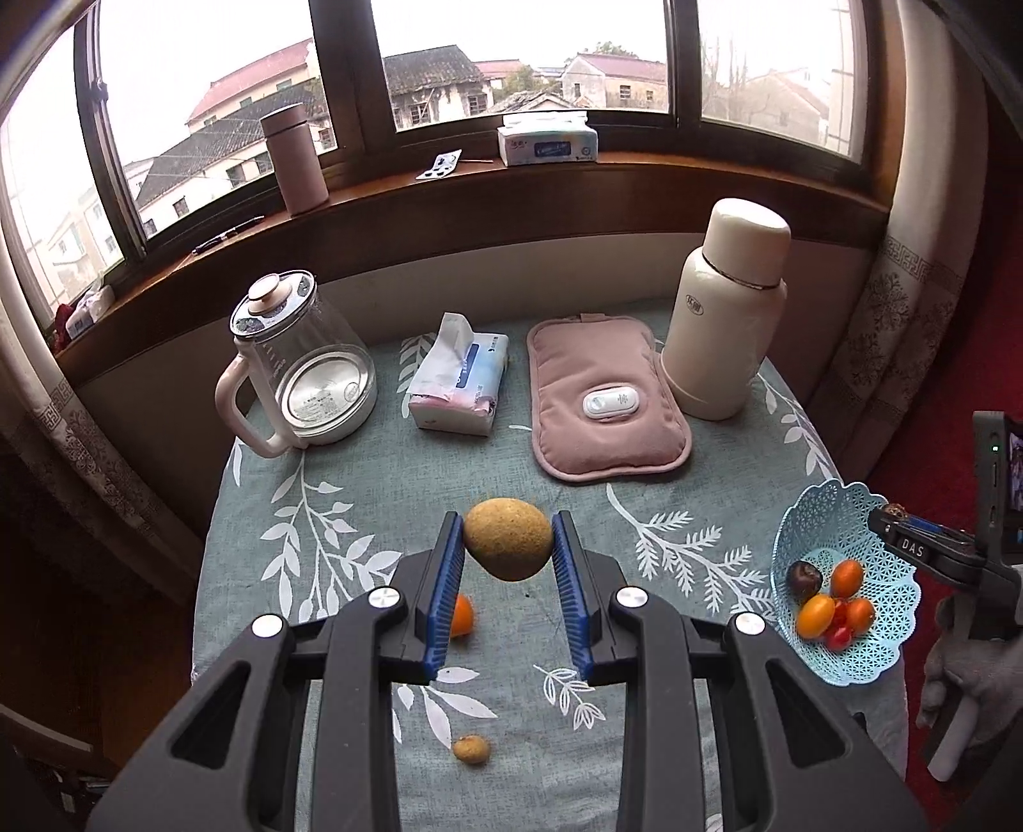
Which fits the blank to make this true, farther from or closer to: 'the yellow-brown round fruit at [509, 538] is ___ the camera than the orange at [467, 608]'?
Closer to.
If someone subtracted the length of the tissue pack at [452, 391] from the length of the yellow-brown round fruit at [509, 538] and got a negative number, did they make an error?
No.
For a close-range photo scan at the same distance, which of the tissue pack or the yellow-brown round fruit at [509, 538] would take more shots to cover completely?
The tissue pack.
